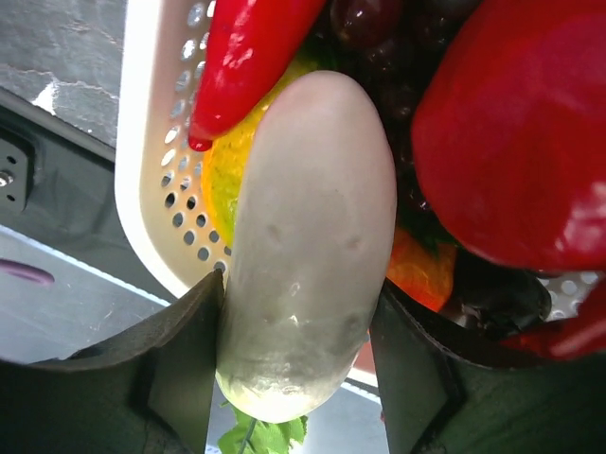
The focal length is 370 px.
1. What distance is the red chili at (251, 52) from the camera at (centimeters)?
About 10.2 centimeters.
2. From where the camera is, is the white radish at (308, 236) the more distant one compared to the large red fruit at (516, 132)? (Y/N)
Y.
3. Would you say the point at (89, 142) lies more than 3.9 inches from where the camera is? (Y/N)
Y.
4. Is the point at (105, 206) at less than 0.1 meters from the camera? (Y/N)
N.
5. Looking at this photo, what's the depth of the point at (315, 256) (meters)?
About 0.102 meters.
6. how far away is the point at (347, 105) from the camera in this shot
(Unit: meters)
About 0.102 meters.
